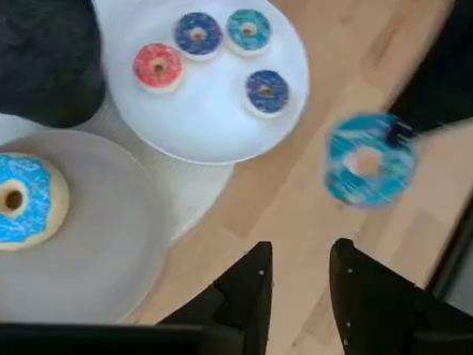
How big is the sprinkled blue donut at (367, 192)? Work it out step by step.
Physical span ≈ 4.5 cm
Edge pixels: (371, 114), (371, 207)
Span in pixels = 207 - 114 = 93 px
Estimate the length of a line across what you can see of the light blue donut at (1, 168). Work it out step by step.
Physical span ≈ 7.4 cm
Edge pixels: (3, 154), (3, 242)
Span in pixels = 242 - 154 = 88 px
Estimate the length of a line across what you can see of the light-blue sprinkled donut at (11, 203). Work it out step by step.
Physical span ≈ 8.0 cm
Edge pixels: (11, 153), (11, 249)
Span in pixels = 249 - 153 = 96 px
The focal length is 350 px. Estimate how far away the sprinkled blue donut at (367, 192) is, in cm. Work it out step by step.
Distance = focal length × physical span / span in pixels = 350 × 4.5 / 93 = 16.9 cm
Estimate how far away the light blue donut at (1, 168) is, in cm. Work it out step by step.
Distance = focal length × physical span / span in pixels = 350 × 7.4 / 88 = 29.4 cm
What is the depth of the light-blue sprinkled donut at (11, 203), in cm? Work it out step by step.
Distance = focal length × physical span / span in pixels = 350 × 8.0 / 96 = 29.2 cm
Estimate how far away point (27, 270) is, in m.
0.306
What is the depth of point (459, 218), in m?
0.391
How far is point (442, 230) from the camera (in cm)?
38.5
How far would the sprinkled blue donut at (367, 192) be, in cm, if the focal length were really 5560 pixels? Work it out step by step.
Distance = focal length × physical span / span in pixels = 5560 × 4.5 / 93 = 269.0 cm
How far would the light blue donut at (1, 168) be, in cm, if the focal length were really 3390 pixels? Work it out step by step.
Distance = focal length × physical span / span in pixels = 3390 × 7.4 / 88 = 285.1 cm
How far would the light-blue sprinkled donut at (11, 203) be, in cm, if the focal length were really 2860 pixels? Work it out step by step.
Distance = focal length × physical span / span in pixels = 2860 × 8.0 / 96 = 238.3 cm
